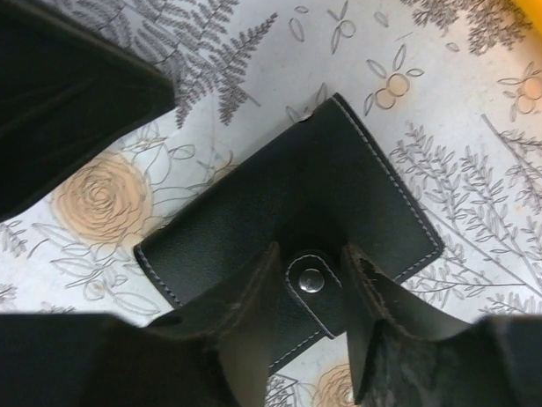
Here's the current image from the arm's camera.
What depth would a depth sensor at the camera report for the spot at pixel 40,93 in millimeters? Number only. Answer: 111
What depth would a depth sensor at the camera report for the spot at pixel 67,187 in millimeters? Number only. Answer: 170
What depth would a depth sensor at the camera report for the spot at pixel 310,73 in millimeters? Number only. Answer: 160
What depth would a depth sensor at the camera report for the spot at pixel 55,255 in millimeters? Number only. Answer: 175
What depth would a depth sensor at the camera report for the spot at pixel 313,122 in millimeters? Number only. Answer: 153
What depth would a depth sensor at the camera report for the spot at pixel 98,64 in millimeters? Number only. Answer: 118
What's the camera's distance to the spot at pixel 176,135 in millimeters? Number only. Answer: 166
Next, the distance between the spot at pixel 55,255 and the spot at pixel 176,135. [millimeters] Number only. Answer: 75
